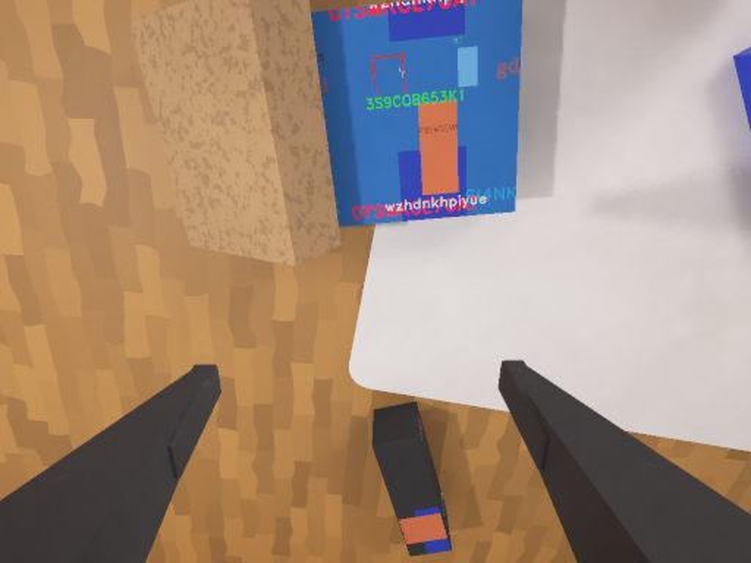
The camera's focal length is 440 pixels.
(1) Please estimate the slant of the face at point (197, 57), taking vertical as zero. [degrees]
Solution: 56
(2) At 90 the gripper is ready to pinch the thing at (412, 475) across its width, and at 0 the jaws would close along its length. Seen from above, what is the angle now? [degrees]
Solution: 75
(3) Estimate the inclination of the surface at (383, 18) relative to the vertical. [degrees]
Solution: 90
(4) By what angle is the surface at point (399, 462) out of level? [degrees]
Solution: 0
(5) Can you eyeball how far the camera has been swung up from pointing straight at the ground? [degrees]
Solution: 24
